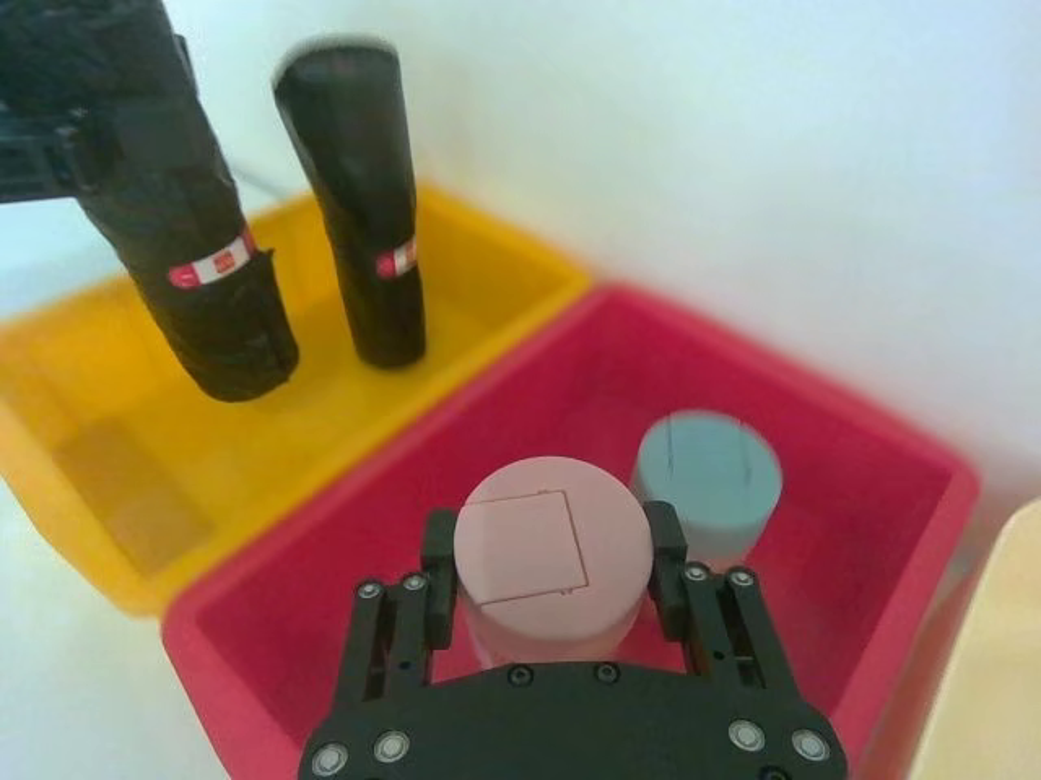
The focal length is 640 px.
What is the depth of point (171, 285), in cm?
22.7
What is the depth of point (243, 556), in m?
0.206
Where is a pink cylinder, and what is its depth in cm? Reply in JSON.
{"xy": [545, 543], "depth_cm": 14.6}
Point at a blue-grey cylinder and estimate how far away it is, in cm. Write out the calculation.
Position in the image: (706, 472)
Edges: (655, 424), (760, 530)
Apparent size = sqrt((760 - 655)^2 + (530 - 424)^2) = 149 px
Real size ≈ 5.0 cm
Distance from the camera = focal length * real size / apparent size = 640 * 5.0 / 149 = 21.5 cm
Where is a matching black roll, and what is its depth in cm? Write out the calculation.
Position in the image: (348, 212)
Edges: (331, 41), (376, 367)
Apparent size = sqrt((376 - 331)^2 + (367 - 41)^2) = 329 px
Real size ≈ 15.9 cm
Distance from the camera = focal length * real size / apparent size = 640 * 15.9 / 329 = 30.9 cm
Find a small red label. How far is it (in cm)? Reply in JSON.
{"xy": [222, 265], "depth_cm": 23.0}
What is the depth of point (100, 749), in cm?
22.5
